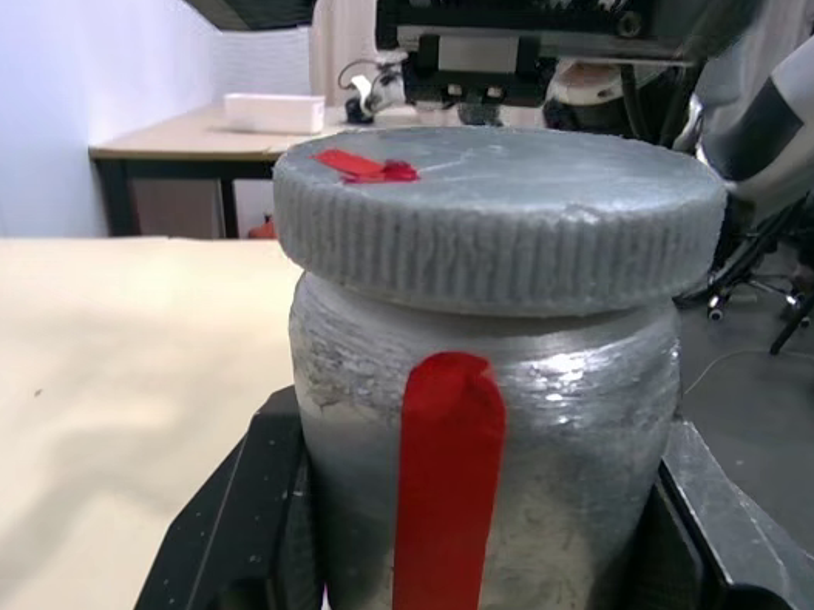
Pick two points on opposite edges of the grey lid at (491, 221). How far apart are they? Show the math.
Real size ≈ 4.6 cm
Edge pixels: (275, 221), (720, 221)
Size in pixels = 720 - 275 = 445 px
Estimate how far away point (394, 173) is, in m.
0.062
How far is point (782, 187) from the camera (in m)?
0.323
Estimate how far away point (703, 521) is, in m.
0.062
